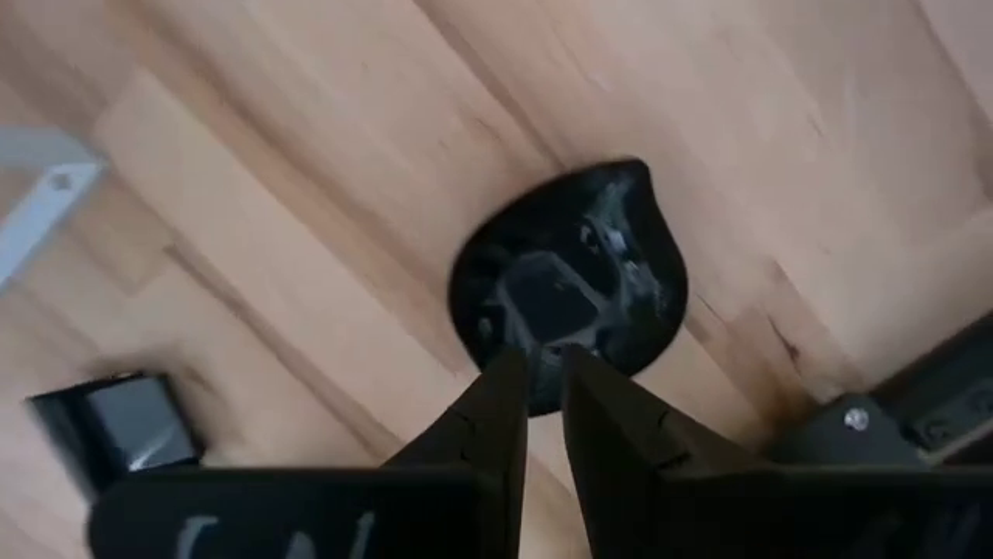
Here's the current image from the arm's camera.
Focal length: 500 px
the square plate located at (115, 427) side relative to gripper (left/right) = left
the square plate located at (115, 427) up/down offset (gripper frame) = down 83 millimetres
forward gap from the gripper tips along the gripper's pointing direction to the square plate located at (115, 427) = 94 millimetres
